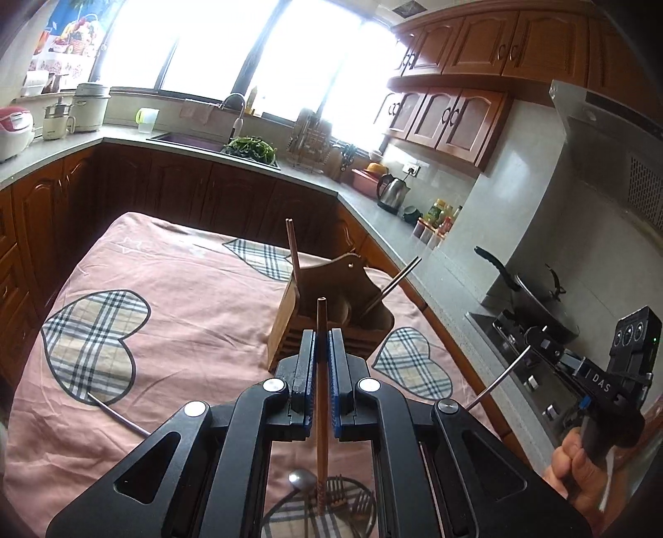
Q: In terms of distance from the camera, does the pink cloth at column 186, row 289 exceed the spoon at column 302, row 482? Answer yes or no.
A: Yes
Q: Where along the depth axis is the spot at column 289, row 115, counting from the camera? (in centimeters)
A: 171.9 cm
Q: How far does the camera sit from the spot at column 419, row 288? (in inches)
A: 29.1 in
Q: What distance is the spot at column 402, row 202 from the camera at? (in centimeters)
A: 155.6 cm
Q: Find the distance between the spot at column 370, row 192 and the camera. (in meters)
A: 1.684 m
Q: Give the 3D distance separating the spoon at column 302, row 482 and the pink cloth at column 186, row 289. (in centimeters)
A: 35.3 cm
